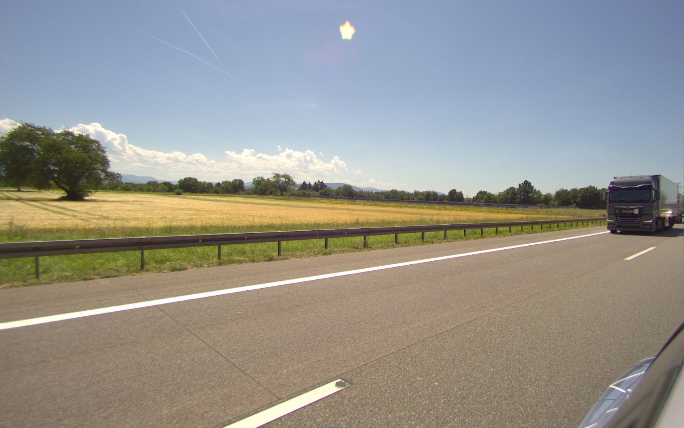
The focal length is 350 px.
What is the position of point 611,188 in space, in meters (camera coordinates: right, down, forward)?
(18.81, -1.40, 24.25)

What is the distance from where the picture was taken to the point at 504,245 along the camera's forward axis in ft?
46.6

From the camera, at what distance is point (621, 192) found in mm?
24917

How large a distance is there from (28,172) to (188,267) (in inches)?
2736

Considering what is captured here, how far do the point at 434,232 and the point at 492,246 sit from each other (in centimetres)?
637

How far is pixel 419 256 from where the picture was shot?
1085cm

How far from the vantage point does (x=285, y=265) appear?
902cm

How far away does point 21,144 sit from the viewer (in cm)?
5842

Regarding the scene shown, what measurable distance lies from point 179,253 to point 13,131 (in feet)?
217

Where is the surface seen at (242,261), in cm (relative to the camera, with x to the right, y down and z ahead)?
(-258, 135, 964)

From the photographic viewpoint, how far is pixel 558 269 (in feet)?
28.5

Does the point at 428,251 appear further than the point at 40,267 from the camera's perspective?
Yes

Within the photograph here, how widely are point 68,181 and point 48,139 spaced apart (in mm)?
6851

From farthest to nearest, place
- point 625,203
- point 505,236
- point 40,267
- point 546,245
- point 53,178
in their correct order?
point 53,178, point 625,203, point 505,236, point 546,245, point 40,267

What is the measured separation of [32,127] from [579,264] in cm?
7704

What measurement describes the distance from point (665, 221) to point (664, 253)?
17000 mm

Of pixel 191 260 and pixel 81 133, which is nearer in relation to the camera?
pixel 191 260

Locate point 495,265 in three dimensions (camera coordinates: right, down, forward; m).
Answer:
(4.15, 1.41, 9.27)

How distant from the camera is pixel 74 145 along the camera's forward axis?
66771 mm

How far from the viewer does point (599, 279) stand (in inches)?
297

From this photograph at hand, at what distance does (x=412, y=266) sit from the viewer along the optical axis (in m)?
9.00

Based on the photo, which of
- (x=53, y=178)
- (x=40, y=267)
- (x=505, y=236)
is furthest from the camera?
(x=53, y=178)

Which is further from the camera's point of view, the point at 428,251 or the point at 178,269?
the point at 428,251
